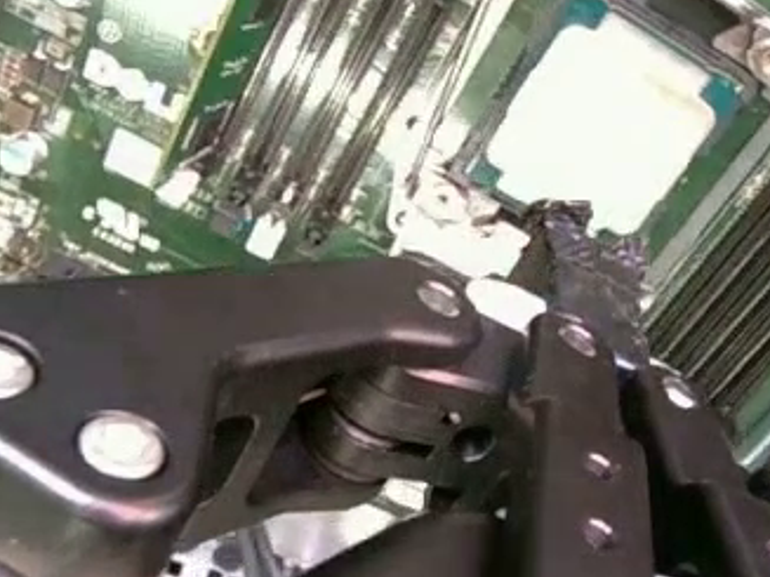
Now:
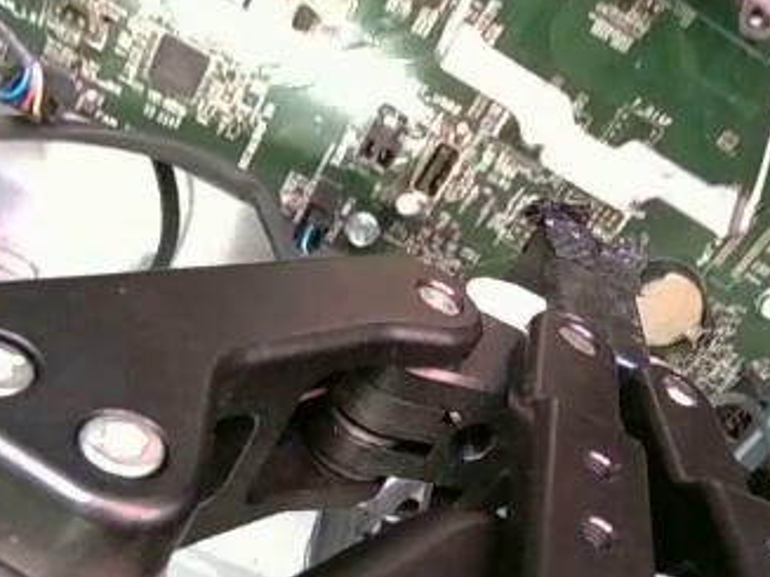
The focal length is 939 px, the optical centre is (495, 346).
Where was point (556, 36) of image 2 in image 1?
hidden
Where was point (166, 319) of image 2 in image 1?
on the gripper
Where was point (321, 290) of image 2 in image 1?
on the gripper
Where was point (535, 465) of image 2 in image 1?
on the gripper
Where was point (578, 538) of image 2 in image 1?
on the gripper
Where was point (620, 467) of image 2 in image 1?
on the gripper
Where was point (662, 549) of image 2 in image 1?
on the gripper
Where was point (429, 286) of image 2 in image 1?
on the gripper
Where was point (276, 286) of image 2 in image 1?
on the gripper
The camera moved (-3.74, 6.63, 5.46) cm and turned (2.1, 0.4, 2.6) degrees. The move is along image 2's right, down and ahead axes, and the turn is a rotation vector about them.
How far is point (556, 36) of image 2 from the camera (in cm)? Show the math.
Match in image 1: hidden, so can't triangulate
Depth ≈ 19.6 cm
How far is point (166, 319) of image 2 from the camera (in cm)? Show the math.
Match in image 1: it moves with the camera, so can't triangulate
Depth ≈ 8.6 cm
